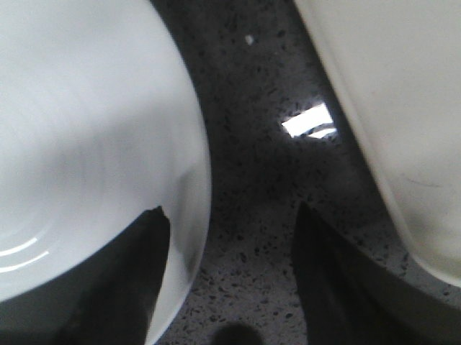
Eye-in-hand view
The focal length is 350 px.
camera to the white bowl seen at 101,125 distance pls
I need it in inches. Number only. 5.1
